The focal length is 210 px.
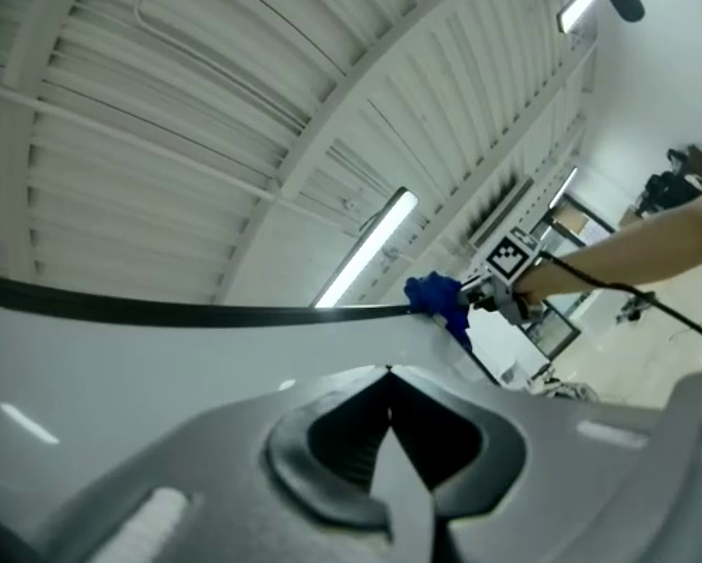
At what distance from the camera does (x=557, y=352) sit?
10.671 ft

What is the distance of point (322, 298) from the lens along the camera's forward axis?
1.538m

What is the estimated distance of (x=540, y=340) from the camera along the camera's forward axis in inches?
139.18

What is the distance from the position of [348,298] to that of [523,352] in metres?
4.042

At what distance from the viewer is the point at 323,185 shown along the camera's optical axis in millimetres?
1334

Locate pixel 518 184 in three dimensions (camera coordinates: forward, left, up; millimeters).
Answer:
(2245, -2277, 1330)

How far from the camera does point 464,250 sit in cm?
304.7

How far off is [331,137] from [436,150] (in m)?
1.059

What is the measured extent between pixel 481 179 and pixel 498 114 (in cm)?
68.9

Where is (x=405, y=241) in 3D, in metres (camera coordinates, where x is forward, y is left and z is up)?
(2.261, -0.590, 0.431)

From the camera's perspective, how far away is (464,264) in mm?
3074

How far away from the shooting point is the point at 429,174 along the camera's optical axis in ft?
5.484

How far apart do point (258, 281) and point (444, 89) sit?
2.006 metres

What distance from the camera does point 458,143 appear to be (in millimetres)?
1527

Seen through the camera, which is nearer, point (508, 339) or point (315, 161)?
point (315, 161)

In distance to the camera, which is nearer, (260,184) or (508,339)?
(260,184)

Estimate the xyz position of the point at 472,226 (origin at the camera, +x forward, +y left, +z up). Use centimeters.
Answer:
(279.3, -179.4, 80.6)

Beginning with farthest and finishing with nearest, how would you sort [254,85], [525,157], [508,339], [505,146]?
[508,339], [525,157], [505,146], [254,85]

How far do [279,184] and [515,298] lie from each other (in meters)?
1.146

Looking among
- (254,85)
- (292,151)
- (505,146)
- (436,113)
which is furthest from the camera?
(505,146)

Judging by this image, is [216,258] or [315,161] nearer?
[315,161]

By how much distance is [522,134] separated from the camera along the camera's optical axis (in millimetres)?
1500

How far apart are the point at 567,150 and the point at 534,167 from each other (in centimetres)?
97.3
